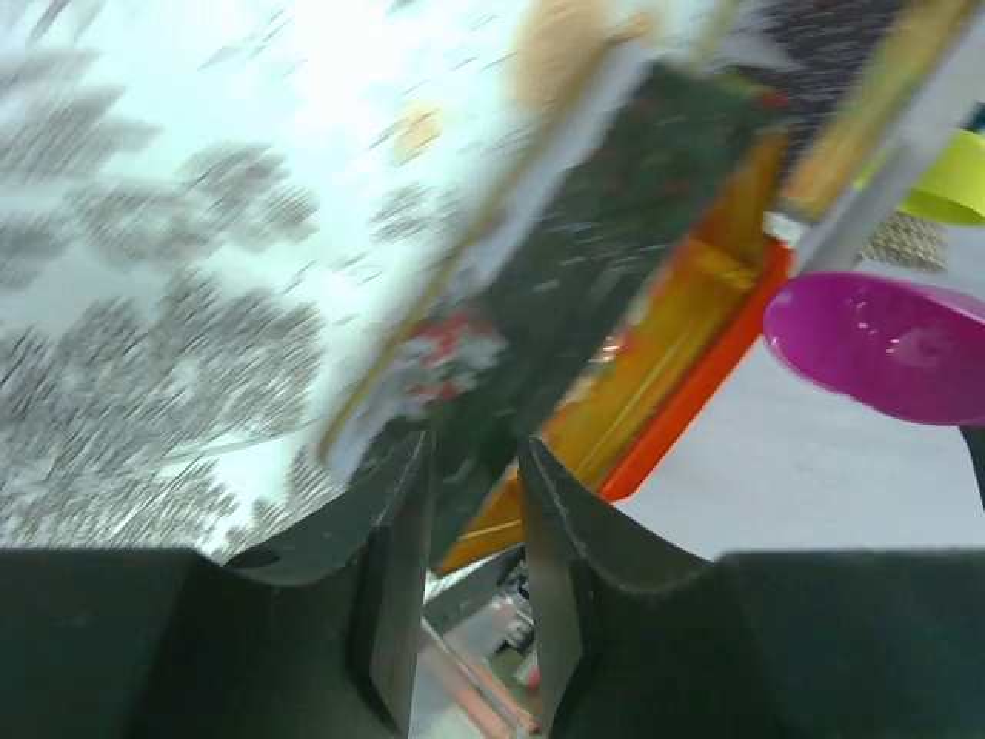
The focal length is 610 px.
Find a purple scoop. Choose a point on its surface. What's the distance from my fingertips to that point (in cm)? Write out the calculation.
Where the fingertips would meet: at (474, 448), depth ≈ 14.9 cm
Purple scoop: at (898, 345), depth ≈ 24.5 cm
Forward = object depth - fingertip depth = 24.5 - 14.9 = 9.6 cm
Right of the fingertips ≈ 17.3 cm
Down from the fingertips ≈ -3.0 cm
Straight-line distance = √(forward² + right² + down²) = √(9.6² + 17.3² + (-3.0)²) = 20.0 cm
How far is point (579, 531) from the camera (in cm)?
8.5
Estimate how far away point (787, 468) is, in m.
0.837
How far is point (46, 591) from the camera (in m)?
0.032
